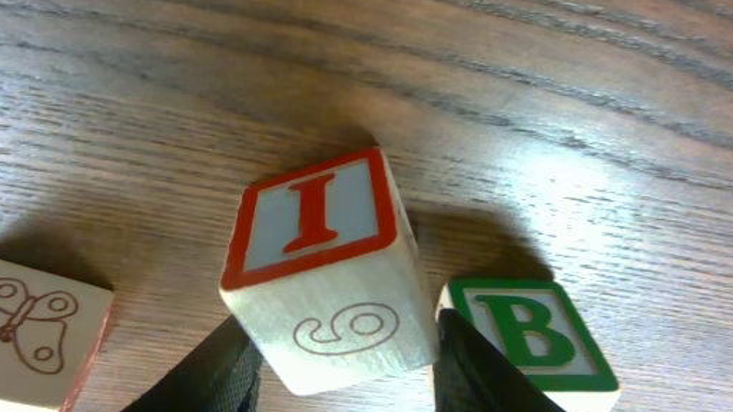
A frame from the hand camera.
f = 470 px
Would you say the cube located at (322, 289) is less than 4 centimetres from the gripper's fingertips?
yes
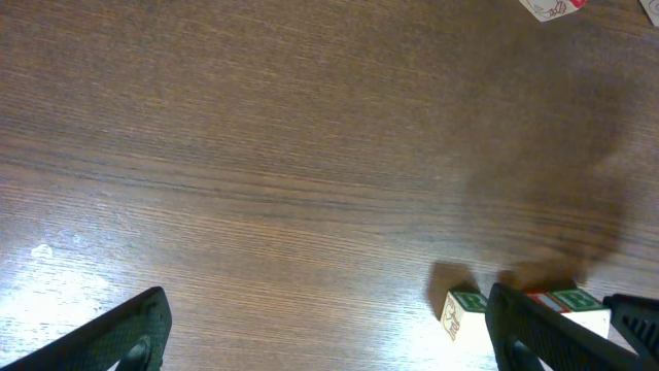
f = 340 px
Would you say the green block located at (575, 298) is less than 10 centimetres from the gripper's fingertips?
no
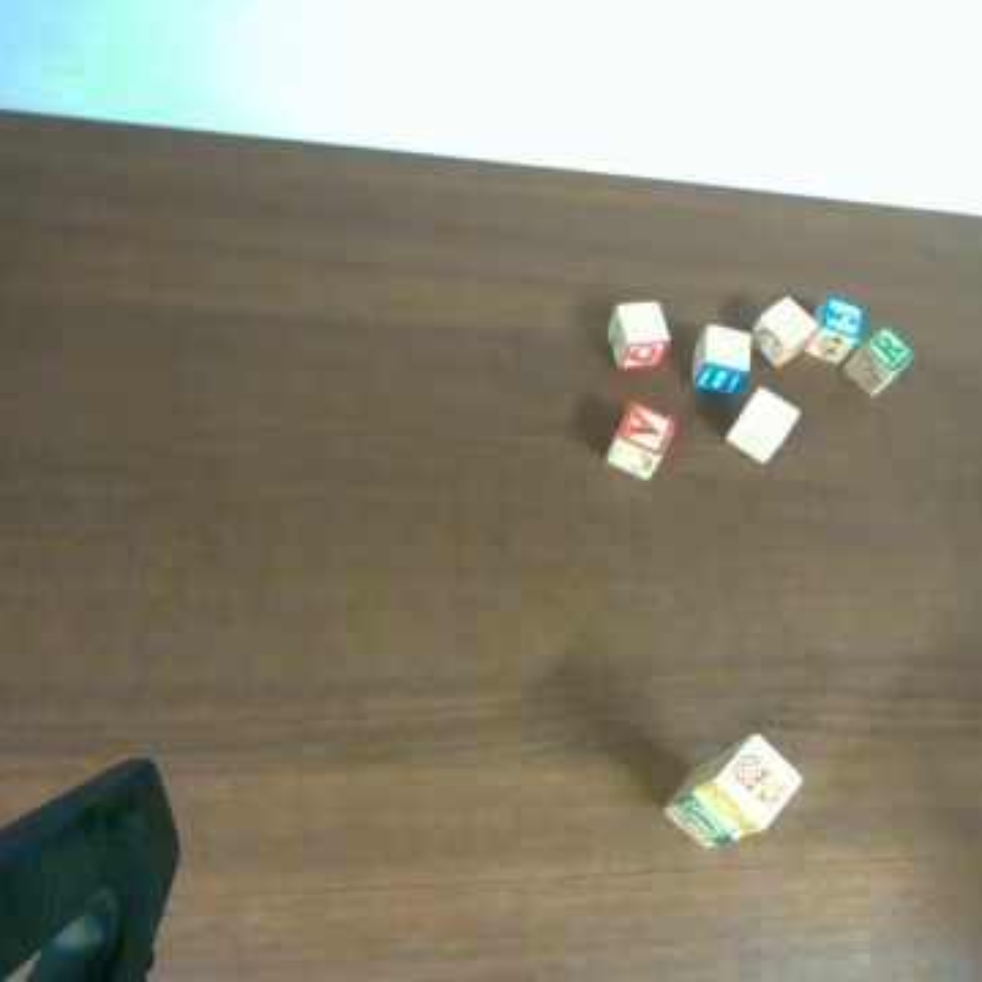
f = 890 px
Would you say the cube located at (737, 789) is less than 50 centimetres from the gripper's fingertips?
yes
